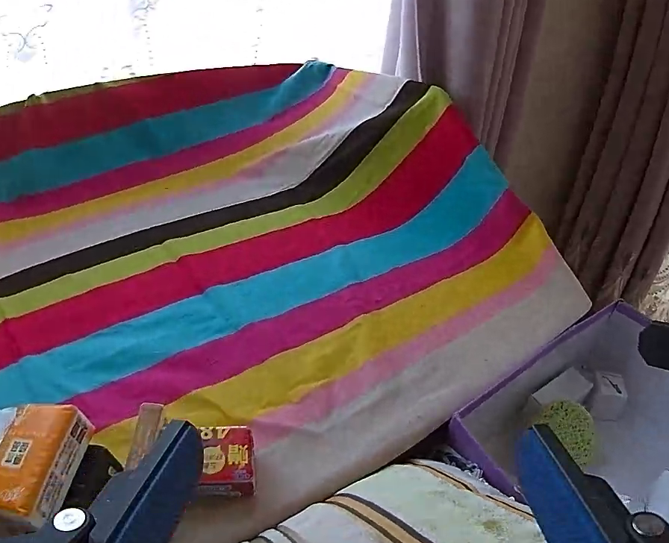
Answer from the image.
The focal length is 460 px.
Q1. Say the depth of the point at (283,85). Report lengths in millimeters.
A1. 720

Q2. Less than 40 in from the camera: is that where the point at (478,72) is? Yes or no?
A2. yes

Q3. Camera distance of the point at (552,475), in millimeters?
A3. 86

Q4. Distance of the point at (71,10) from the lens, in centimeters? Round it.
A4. 51

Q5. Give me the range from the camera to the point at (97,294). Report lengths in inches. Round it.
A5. 16

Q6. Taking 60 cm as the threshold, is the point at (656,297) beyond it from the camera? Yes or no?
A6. yes

